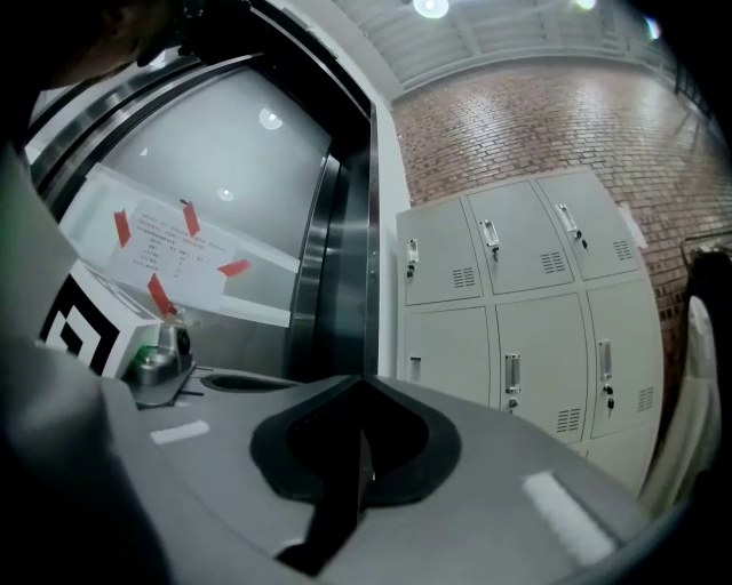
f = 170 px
Is distance camera to the spot at pixel (211, 251) smaller than 210 mm?
Answer:
Nope
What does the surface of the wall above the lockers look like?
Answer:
It has a pattern of reddish-brown bricks with visible joints between them.
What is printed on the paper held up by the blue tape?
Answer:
The tape holding up the paper is red, not blue, and the print on it is too blurry to read.
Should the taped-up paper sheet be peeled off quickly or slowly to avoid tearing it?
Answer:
Slowly
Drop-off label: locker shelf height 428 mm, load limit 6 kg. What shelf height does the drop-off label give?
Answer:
The label gives a shelf height of 428 mm.
